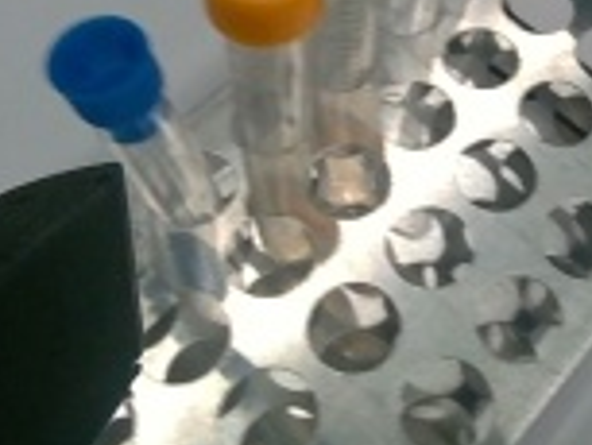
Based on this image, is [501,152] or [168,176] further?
[501,152]

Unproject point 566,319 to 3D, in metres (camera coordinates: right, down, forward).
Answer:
(0.056, 0.020, 0.168)

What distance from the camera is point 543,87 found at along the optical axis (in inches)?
7.59

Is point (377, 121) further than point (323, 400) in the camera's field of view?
Yes

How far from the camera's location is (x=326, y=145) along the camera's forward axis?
0.621 feet

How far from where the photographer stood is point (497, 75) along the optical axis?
0.195 meters

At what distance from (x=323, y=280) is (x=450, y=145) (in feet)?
0.139

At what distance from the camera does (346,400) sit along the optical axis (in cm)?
16.5

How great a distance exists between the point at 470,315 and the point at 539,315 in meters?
0.015

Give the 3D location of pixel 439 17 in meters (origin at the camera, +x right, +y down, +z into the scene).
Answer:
(0.035, -0.051, 0.203)

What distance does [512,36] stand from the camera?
0.654 feet

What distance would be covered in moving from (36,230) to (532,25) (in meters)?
0.156

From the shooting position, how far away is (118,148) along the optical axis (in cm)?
15.6

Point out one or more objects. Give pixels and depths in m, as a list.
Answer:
- blue-capped tube (121, 125): 0.147 m
- metal rack (462, 311): 0.170 m

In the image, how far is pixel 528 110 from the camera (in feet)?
0.627

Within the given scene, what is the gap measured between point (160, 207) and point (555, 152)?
86 millimetres

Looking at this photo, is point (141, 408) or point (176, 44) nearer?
point (141, 408)

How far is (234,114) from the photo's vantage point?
0.185m
